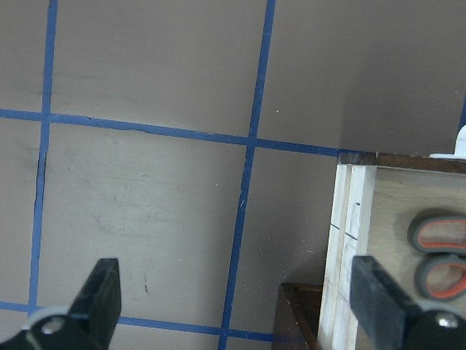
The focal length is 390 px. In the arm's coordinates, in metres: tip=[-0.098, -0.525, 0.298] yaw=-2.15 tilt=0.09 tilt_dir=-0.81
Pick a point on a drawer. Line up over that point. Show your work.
Drawer: at (294, 331)
Going straight down, the gripper lands at: (218, 170)
Error right in the picture: about 0.071 m
Error up in the picture: about -0.151 m
Picture right, in the arm's axes = (cos(yaw), sin(yaw)) = (cos(-2.15), sin(-2.15)) = (-0.547, -0.837)
Picture up, in the arm's axes = (-sin(yaw), cos(yaw)) = (0.837, -0.547)
Move = error right * picture right + error up * picture up = 0.071 * (-0.547, -0.837) + (-0.151) * (0.837, -0.547) = (-0.165, 0.023) m
New position = tip + move = (-0.098, -0.525) + (-0.165, 0.023) = (-0.263, -0.502) m
Distance to move = sqrt((-0.165)^2 + 0.023^2) = 0.167 m
Lined up to begin with (within 0.02 m)? 0.167 >= 0.02, so no
